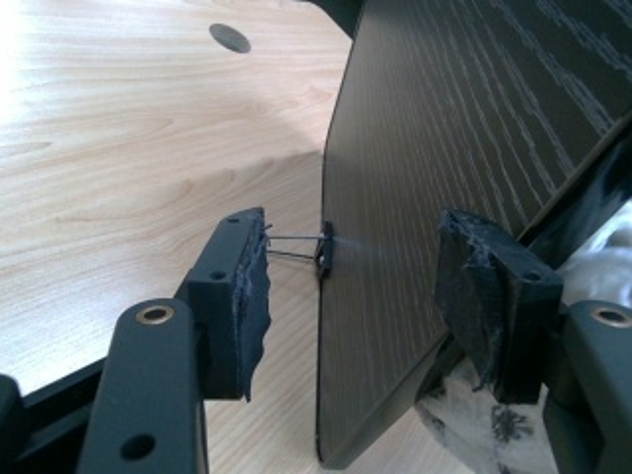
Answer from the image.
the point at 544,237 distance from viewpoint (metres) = 0.085
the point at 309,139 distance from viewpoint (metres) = 0.436
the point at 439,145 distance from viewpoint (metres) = 0.158
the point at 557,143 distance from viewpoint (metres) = 0.095
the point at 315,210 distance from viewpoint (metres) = 0.375
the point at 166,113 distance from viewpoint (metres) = 0.351
